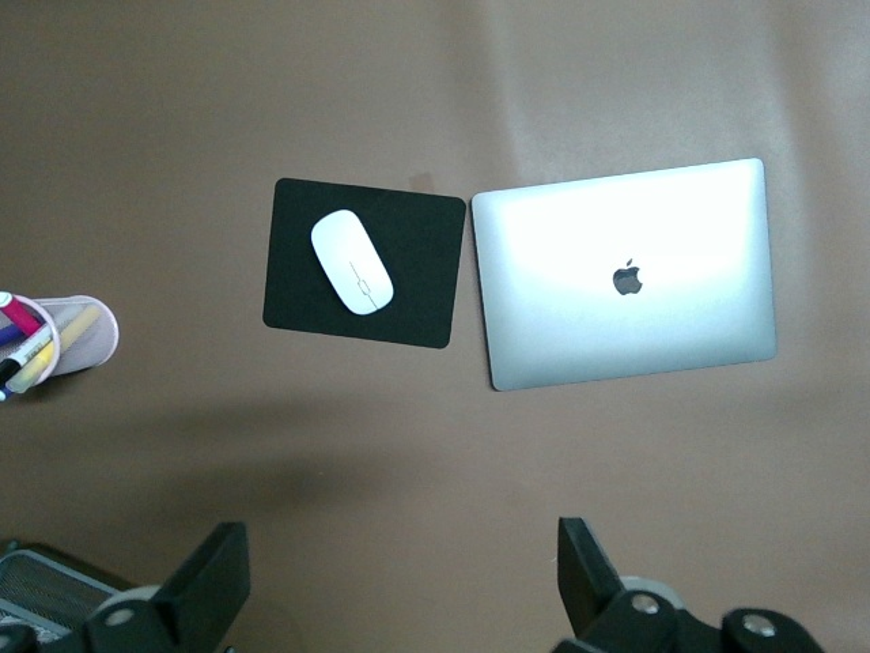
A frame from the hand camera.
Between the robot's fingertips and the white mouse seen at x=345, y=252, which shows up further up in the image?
The white mouse seen at x=345, y=252 is further up in the image.

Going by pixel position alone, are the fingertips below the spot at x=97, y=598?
No.

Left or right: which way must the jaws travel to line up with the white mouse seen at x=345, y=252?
My answer: left.

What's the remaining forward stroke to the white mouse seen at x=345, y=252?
Still 39.1 cm.

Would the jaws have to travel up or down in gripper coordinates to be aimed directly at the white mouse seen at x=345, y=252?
It's up.

